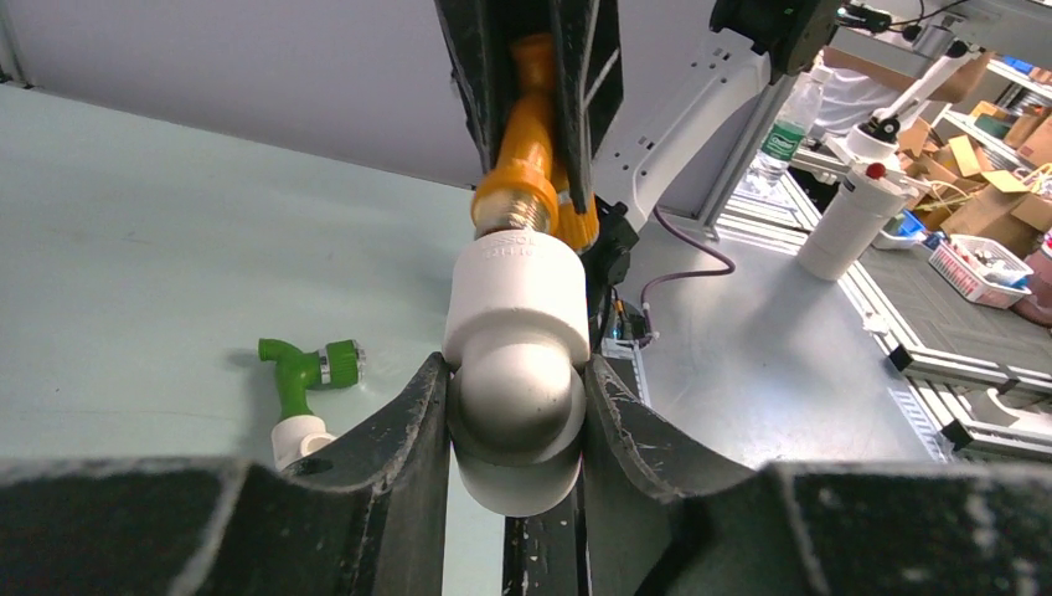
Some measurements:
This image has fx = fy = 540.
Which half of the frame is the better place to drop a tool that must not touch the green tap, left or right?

Right.

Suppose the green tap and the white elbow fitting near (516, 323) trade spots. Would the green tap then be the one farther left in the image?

No.

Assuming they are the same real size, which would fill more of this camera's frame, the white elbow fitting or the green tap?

The white elbow fitting.

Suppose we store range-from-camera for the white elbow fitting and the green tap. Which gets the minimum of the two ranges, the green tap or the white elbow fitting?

The white elbow fitting.

